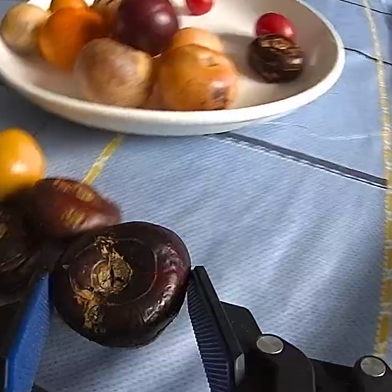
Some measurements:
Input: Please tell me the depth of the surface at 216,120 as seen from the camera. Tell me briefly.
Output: 0.162 m or so.
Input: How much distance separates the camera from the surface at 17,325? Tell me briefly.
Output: Depth: 0.079 m.
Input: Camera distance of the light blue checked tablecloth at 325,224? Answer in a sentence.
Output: It's about 0.172 m away.
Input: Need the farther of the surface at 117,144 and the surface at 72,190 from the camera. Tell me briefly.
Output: Probably the surface at 117,144.
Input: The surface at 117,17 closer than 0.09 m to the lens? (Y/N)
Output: N.
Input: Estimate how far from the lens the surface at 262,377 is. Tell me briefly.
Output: Looks like 0.076 m.
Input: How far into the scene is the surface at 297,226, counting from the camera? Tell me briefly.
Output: Around 0.171 m.
